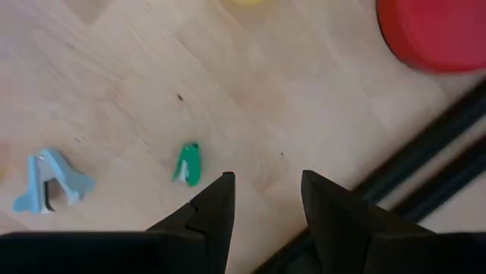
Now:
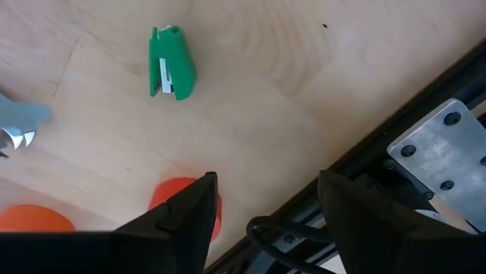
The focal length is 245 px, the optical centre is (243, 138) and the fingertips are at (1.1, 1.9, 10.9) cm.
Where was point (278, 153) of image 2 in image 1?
[248, 231]
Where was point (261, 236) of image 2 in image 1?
out of view
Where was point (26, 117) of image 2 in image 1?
[81, 184]
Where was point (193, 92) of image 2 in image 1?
[198, 182]
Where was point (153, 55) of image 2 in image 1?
[181, 158]
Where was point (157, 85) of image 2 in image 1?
[177, 175]
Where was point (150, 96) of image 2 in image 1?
[172, 181]
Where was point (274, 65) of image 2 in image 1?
[251, 172]
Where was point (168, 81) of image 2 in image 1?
[185, 174]
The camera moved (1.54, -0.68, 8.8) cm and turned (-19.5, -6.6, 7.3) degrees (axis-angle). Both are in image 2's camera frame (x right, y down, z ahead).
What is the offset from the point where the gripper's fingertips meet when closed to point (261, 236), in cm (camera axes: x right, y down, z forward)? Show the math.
In image 1: out of view, so can't triangulate
Depth by eye ≈ 20.8 cm
Right of the camera = (x - centre x) · depth / focal length = (261 - 243) · 20.8 / 245 = 1.5 cm
Down from the camera = (y - centre y) · depth / focal length = (236 - 138) · 20.8 / 245 = 8.3 cm
From the fingertips = (right, down, depth) - fingertips = (1.5, 8.3, 20.8) - (1.1, 1.9, 10.9) = (0.4, 6.4, 9.9) cm
Between the fingers? no
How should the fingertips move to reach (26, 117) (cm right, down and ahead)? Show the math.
In image 1: (81, 184)
Lens distortion: small
Corrected for the turn = (81, 184) rotated by (19.5, 6.6, -7.3) degrees = (123, 117)
Disparity in x = 123 - 26 = 97 px
Pixels from centre = 123 - 243 = -120 px
Depth = (focal length · move right - pixels from centre · move ahead) / disparity = (245 · 1.54 - (-120) · 8.8) / 97 = (377.3 - (-1056)) / 97 = 1433.3 / 97 = 14.8 cm
Right of the camera ≈ -13.4 cm
Down from the camera ≈ -1.3 cm
From the fingertips = (right, down, depth) - fingertips = (-13.4, -1.3, 14.8) - (1.1, 1.9, 10.9) = (-14.5, -3.2, 3.9) cm
Between the fingers? no
